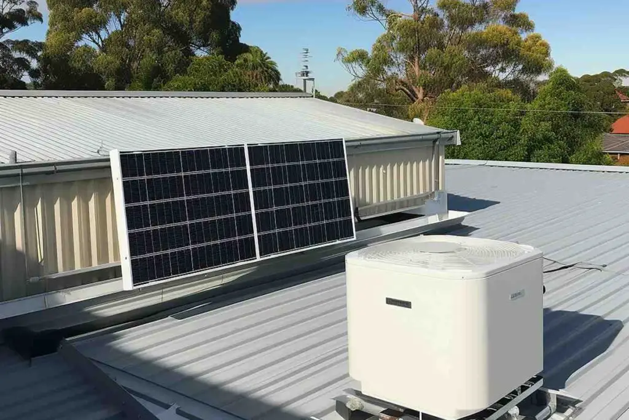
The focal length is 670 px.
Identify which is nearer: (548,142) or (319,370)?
(319,370)

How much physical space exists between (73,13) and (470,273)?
153ft

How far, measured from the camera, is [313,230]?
7.26m

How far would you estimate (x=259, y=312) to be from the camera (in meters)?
6.39

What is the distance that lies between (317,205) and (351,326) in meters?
3.49

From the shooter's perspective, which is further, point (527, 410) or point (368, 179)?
point (368, 179)

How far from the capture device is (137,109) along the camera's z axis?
27.2ft

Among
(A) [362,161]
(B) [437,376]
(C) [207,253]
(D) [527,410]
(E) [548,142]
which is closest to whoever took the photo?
(B) [437,376]

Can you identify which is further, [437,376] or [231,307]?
[231,307]

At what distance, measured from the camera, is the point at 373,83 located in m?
45.2

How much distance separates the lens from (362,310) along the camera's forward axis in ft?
12.5

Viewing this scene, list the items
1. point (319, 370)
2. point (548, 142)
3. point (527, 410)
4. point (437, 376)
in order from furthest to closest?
point (548, 142) > point (319, 370) > point (527, 410) > point (437, 376)

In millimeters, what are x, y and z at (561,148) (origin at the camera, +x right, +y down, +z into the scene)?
(12738, -3165, 34531)

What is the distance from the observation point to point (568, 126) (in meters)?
35.1

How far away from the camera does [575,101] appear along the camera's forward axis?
35250mm

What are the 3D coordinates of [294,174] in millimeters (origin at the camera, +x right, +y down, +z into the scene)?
(-213, -373, 7145)

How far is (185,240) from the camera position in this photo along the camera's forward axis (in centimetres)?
600

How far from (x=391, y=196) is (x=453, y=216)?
4.95ft

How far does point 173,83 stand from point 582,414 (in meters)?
34.3

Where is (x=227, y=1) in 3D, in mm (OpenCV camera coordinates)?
(-6249, -14972, 48188)

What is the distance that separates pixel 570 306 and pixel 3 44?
39.5 meters

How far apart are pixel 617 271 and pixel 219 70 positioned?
33.1 meters

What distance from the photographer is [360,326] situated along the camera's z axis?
3.84 metres
